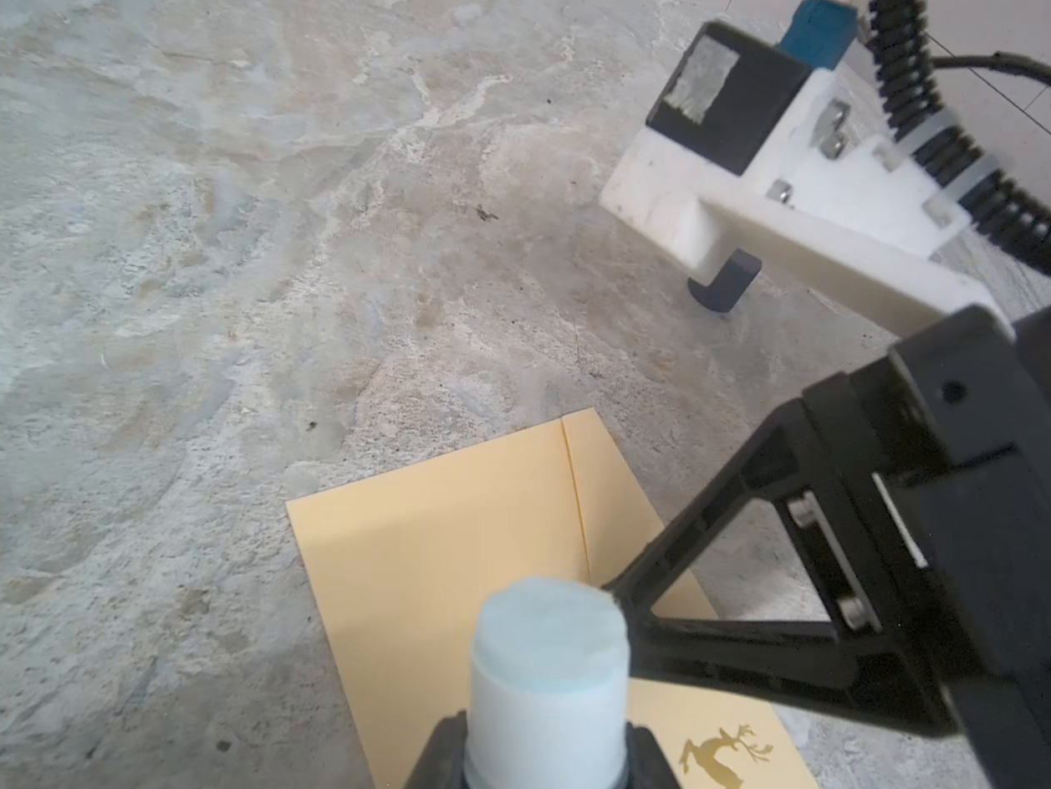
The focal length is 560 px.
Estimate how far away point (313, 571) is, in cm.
15.0
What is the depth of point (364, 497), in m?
0.165
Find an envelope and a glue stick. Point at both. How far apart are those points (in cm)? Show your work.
Envelope: pixel (422, 536), depth ≈ 16.4 cm
Glue stick: pixel (545, 739), depth ≈ 7.1 cm
Difference in the image plane ≈ 3.4 cm
Depth difference = 16.4 - 7.1 = 9.3 cm
Distance = sqrt(difference in the image plane^2 + depth difference^2) = sqrt(3.4^2 + 9.3^2) = 9.9 cm
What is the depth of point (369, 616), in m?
0.148
